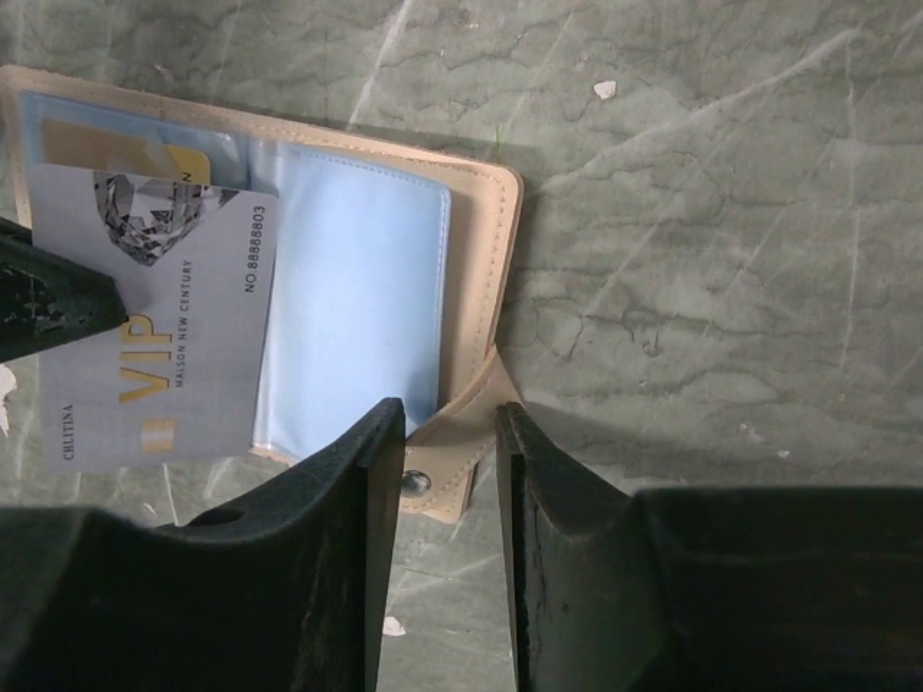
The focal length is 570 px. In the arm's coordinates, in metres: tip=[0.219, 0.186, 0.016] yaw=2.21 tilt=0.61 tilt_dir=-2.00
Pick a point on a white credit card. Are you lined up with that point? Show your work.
White credit card: at (159, 389)
Where the gripper would land if it went straight down: (460, 405)
Error right in the image ≈ -0.082 m
Error up in the image ≈ 0.001 m
Image right, in the arm's axes = (cos(yaw), sin(yaw)) = (cos(2.21), sin(2.21)) = (-0.597, 0.803)
Image up, in the arm's axes = (-sin(yaw), cos(yaw)) = (-0.803, -0.597)
Move = error right · image right + error up · image up = -0.082 · (-0.597, 0.803) + 0.001 · (-0.803, -0.597) = (0.048, -0.066) m
Target = tip + move = (0.219, 0.186) + (0.048, -0.066) = (0.267, 0.120) m
Distance to move = √(0.048² + (-0.066)²) = 0.082 m
Lined up (within 0.02 m)? 0.082 ≥ 0.02, so no
